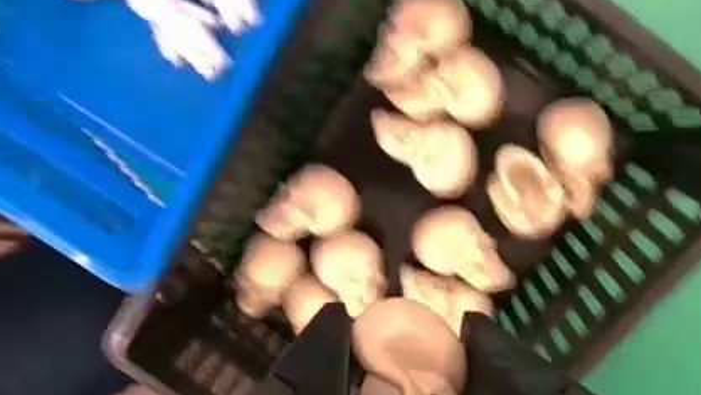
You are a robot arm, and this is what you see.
Q: Hey, how wide's the cream skull at (456, 251)? In mm, please. Reply in plain English.
A: It's about 19 mm across.
Q: How wide does the cream skull-shaped toy at (313, 207) measure? In mm, please. Reply in plain English.
A: I'd say 29 mm.
Q: What's the end-to-end length of the cream skull at (456, 251)? In mm, please. Reply in plain English.
A: Somewhere around 32 mm.
Q: So how far away from us is the cream skull-shaped toy at (313, 207) in this picture? In mm, please. Reply in plain English.
A: I'd say 174 mm.
